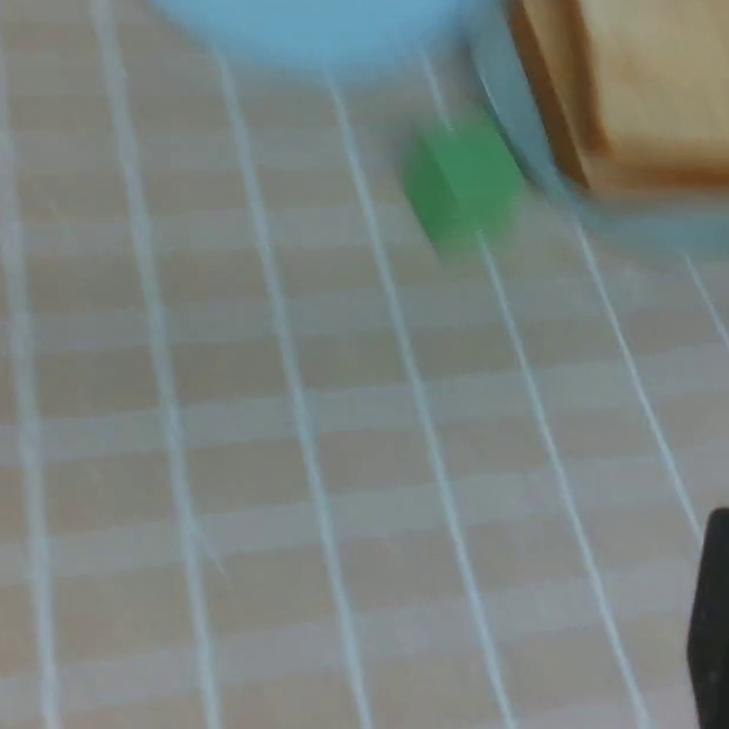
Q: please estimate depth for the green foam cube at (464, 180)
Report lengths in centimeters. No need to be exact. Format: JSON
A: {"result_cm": 43}
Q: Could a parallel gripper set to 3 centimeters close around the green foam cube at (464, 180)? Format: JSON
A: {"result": false}
